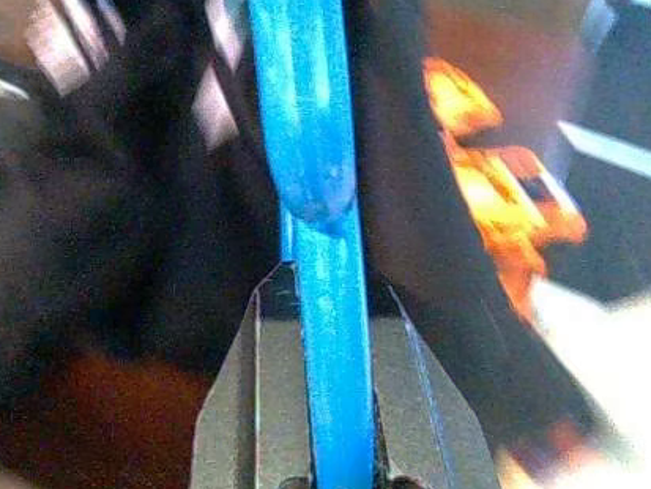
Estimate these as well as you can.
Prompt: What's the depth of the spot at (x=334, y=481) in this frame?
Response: 0.069 m.

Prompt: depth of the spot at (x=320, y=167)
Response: 0.064 m.

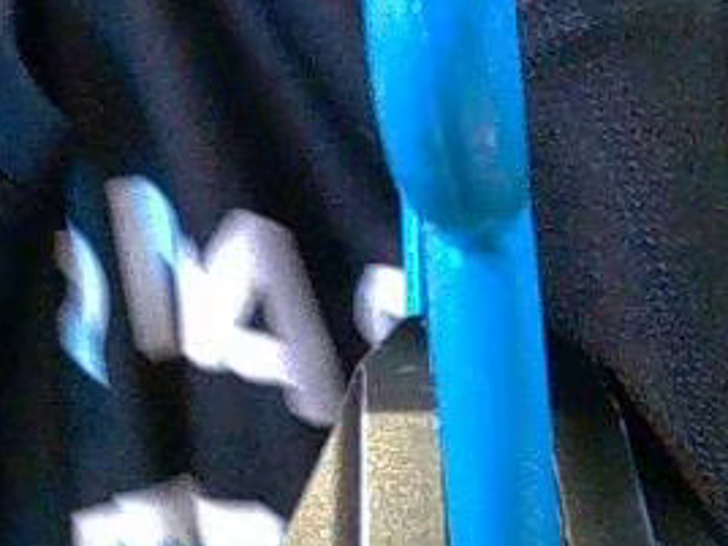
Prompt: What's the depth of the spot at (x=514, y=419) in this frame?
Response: 0.061 m.

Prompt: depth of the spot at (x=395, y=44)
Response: 0.058 m.

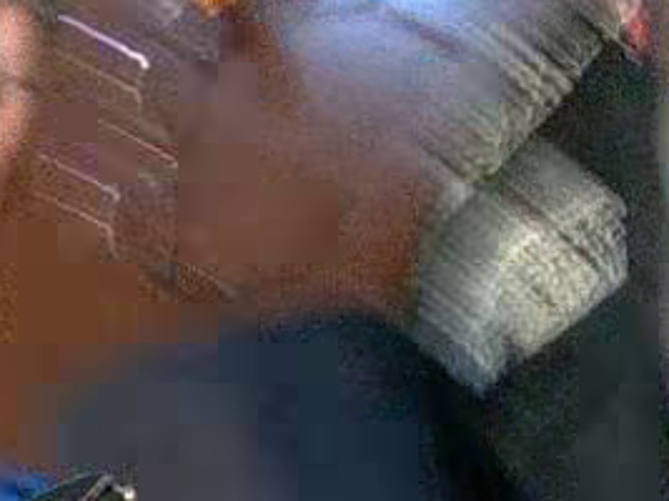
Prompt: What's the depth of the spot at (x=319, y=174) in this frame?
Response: 0.463 m.

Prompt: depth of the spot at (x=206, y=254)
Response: 0.502 m.

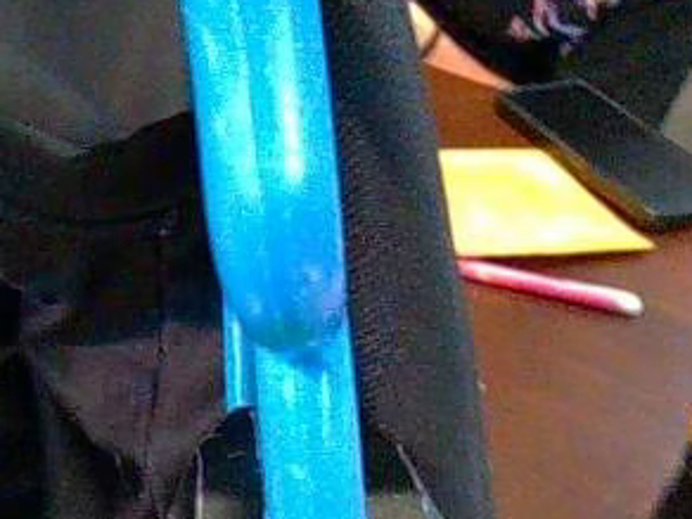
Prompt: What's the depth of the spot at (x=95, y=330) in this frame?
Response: 0.126 m.

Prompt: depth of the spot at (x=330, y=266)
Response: 0.061 m.

